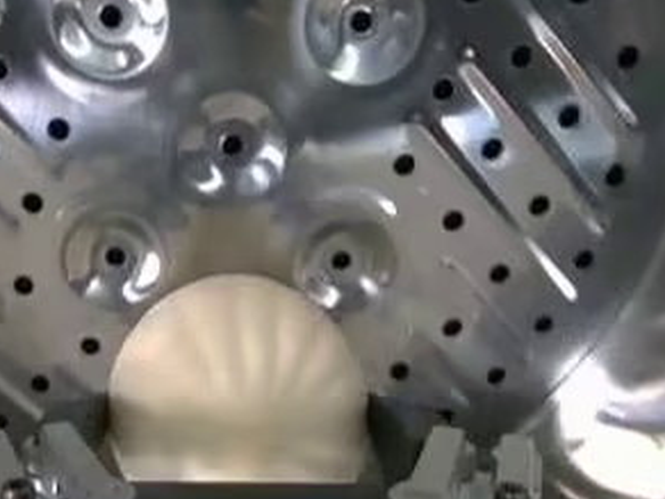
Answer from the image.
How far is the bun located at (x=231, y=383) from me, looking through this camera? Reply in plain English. 230 mm from the camera.
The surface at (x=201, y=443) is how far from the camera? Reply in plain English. About 225 mm from the camera.
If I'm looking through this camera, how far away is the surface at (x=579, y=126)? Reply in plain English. Approximately 242 mm.
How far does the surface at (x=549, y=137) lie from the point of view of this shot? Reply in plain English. The surface at (x=549, y=137) sits about 242 mm away.
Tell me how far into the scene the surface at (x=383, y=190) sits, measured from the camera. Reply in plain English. Looks like 240 mm.
